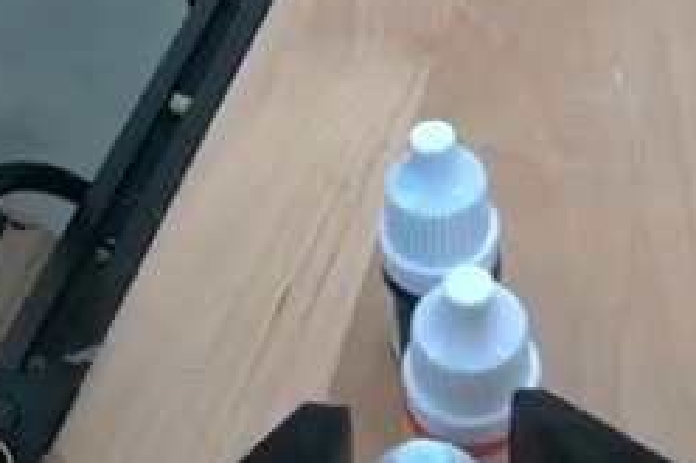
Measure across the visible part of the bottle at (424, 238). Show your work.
Real size ≈ 1.7 cm
Endpoints: (380, 238), (498, 238)
Size in pixels = 498 - 380 = 118 px
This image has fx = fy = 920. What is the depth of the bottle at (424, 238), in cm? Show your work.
Distance from the camera = focal length * real size / size in pixels = 920 * 1.7 / 118 = 13.3 cm
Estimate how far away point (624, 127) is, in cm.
18.4
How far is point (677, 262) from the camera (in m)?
0.162
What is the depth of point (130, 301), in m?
0.173
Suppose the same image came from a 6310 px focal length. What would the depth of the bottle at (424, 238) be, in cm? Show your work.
Distance from the camera = focal length * real size / size in pixels = 6310 * 1.7 / 118 = 90.9 cm
